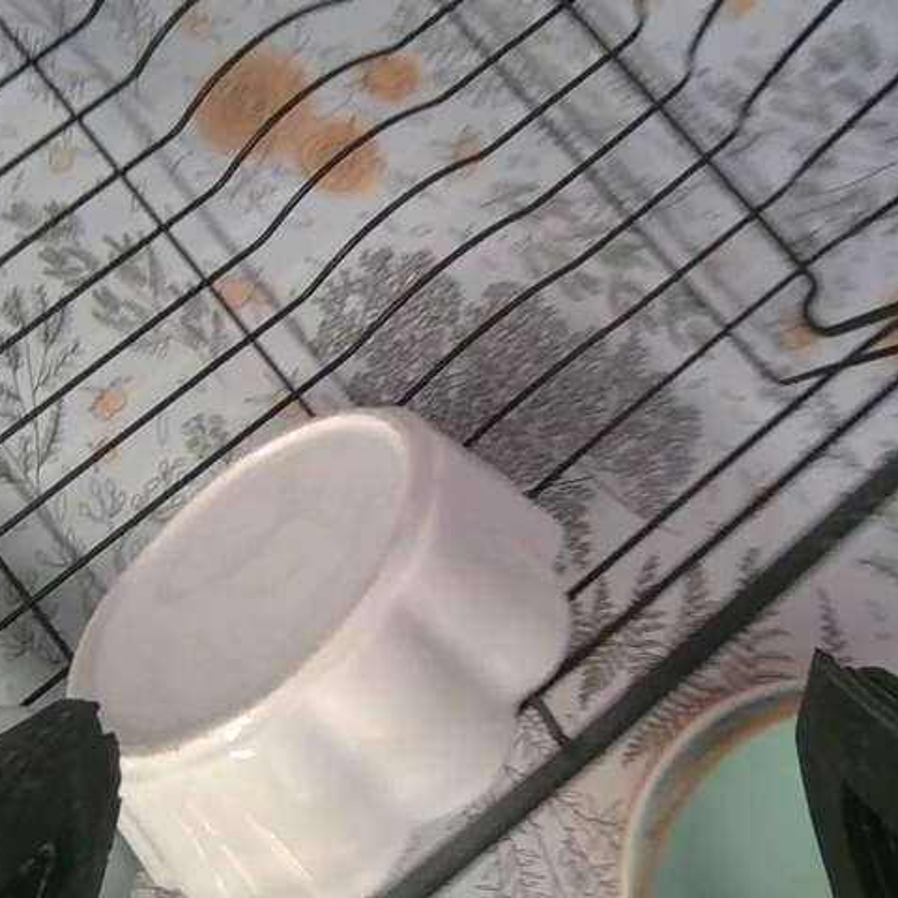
**is the scalloped white bowl seen at (x=328, y=631) left or right of the glossy mint-green ceramic bowl seen at (x=719, y=842) in this picture?**
Left.

**For the glossy mint-green ceramic bowl seen at (x=719, y=842) to reach the scalloped white bowl seen at (x=328, y=631), which depth direction relative to the camera is needed: farther or closer?**
Closer.

**Which way, up or down in the image, would the glossy mint-green ceramic bowl seen at (x=719, y=842) have to slide to end up at the scalloped white bowl seen at (x=328, y=631)?**
Up.

